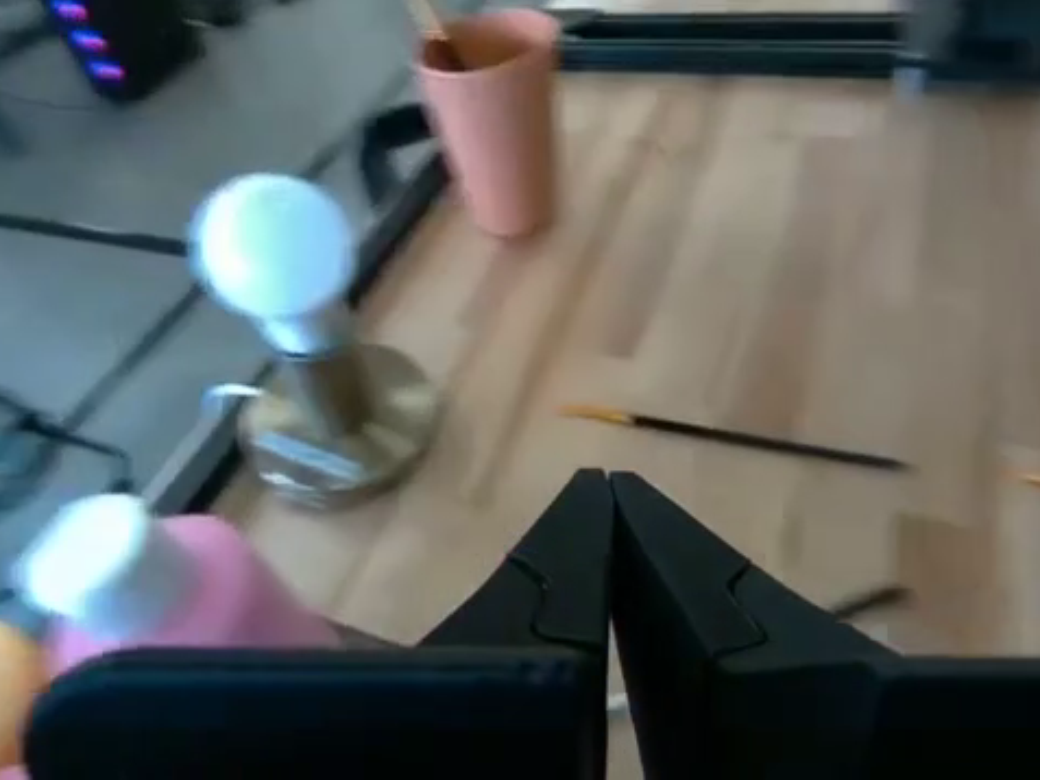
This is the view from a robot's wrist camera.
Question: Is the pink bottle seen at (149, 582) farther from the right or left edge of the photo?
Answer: right

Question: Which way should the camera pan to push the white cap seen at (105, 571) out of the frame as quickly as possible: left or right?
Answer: right

